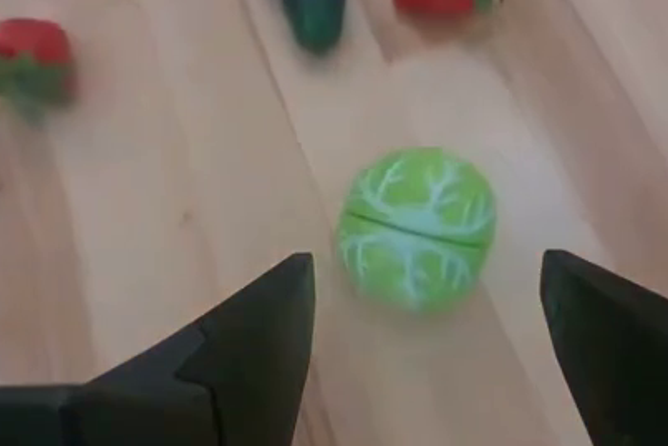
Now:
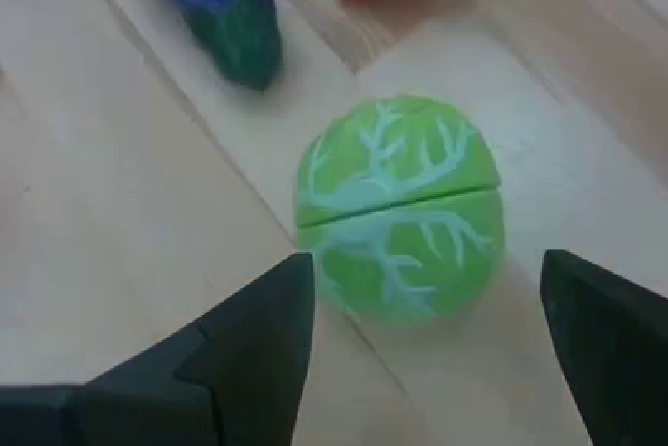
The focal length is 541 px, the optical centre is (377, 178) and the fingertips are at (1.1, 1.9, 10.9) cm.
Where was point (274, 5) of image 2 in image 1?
out of view
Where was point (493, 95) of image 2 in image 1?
[484, 116]
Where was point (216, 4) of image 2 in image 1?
out of view
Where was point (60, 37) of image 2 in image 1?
out of view
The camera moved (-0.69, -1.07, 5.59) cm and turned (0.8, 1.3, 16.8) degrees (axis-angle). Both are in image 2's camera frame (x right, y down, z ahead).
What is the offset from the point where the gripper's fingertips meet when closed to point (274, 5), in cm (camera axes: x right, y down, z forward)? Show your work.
In image 1: out of view, so can't triangulate
Depth by eye ≈ 15.6 cm
Right of the camera = (x − centre x) × depth / focal length = (274 − 377) × 15.6 / 541 = -3.0 cm
Down from the camera = (y − centre y) × depth / focal length = (5 − 178) × 15.6 / 541 = -5.0 cm
From the fingertips = (right, down, depth) − fingertips = (-3.0, -5.0, 15.6) − (1.1, 1.9, 10.9) = (-4.1, -6.9, 4.7) cm
Would closing now pinch that exact spot? no
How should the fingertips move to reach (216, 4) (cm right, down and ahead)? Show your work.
In image 1: out of view, so can't triangulate
Depth by eye ≈ 14.6 cm
Right of the camera = (x − centre x) × depth / focal length = (216 − 377) × 14.6 / 541 = -4.3 cm
Down from the camera = (y − centre y) × depth / focal length = (4 − 178) × 14.6 / 541 = -4.7 cm
From the fingertips = (right, down, depth) − fingertips = (-4.3, -4.7, 14.6) − (1.1, 1.9, 10.9) = (-5.4, -6.6, 3.7) cm
Would closing now pinch that exact spot? no
